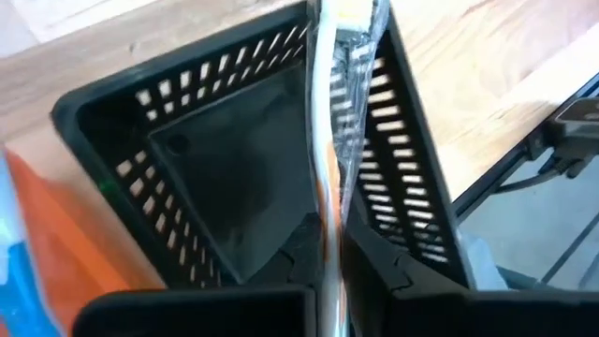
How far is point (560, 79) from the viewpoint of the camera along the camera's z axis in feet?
0.858

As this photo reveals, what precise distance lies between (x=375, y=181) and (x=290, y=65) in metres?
0.073

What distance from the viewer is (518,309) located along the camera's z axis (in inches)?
1.39

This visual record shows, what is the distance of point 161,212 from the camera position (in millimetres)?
104

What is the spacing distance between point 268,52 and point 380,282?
0.092 meters

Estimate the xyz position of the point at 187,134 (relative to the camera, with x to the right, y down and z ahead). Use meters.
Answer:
(-0.051, -0.017, 0.136)

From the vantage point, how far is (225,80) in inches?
4.72

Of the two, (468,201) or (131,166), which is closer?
(131,166)

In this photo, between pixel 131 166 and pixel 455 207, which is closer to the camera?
pixel 131 166

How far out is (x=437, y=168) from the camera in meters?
0.131

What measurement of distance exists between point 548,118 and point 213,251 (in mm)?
290

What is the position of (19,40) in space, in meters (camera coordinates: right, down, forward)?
(-0.102, -0.047, 0.108)

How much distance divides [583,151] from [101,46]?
31.2cm

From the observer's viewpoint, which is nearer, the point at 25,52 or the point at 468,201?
the point at 25,52

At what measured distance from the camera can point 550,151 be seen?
252 millimetres

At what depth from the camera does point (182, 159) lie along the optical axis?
0.136 metres

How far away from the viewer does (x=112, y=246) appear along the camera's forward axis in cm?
12.9

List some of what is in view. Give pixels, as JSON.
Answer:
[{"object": "toothbrush", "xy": [323, 140]}]
